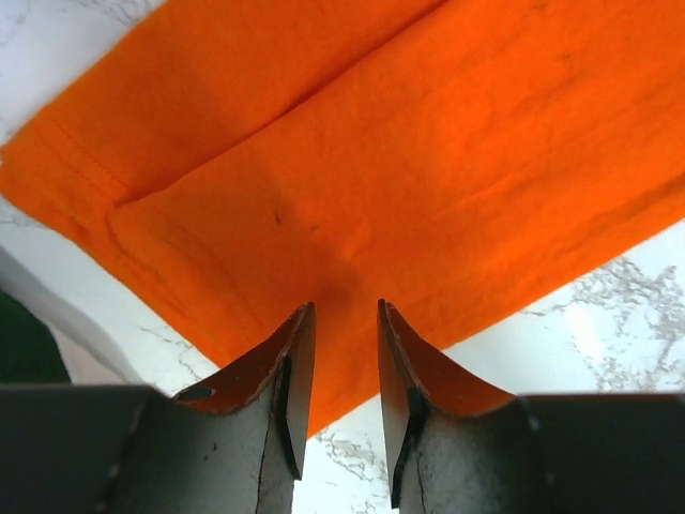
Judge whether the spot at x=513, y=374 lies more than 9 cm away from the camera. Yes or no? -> yes
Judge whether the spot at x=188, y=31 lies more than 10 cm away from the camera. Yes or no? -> yes
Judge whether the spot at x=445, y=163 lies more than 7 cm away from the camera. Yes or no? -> yes
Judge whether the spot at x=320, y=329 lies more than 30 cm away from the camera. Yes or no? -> no
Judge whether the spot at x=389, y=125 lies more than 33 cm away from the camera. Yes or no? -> no
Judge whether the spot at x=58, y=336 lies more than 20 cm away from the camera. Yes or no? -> no
